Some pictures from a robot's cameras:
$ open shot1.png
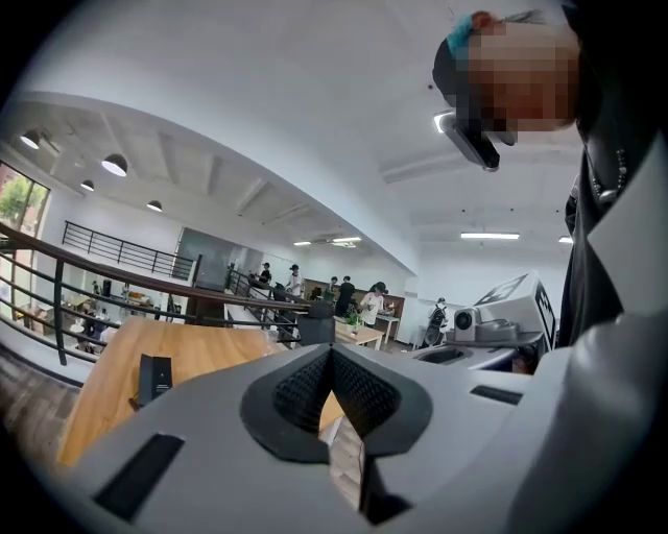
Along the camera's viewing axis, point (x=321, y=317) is 5.6 ft out.
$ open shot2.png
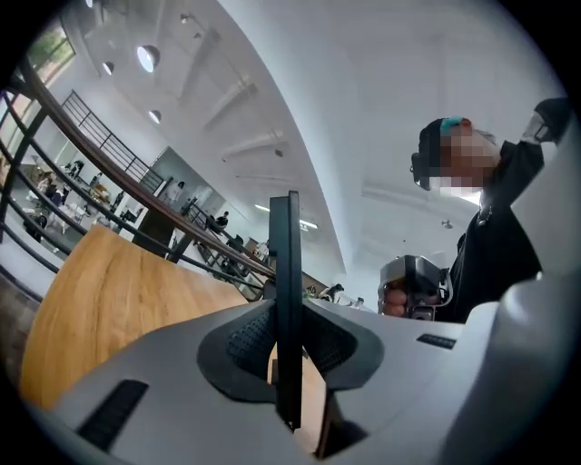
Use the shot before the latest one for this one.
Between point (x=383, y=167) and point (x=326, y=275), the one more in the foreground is point (x=383, y=167).
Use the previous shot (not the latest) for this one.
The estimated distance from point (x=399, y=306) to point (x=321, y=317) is 12.5 ft.
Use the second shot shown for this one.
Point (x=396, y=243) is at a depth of 11.4 ft.
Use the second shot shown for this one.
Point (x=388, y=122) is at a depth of 4.8 ft.
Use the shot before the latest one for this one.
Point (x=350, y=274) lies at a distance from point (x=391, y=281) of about 5.1 ft.
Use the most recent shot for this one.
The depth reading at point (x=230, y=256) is 3.5 ft.
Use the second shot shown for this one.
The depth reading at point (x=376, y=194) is 8.8 ft.
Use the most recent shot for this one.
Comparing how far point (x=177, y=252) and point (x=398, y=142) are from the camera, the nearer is point (x=177, y=252).
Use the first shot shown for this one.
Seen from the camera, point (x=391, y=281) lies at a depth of 16.5 ft.
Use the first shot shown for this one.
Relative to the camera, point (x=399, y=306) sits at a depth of 15.4 ft.
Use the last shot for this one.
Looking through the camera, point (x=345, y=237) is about 9.8 ft away.
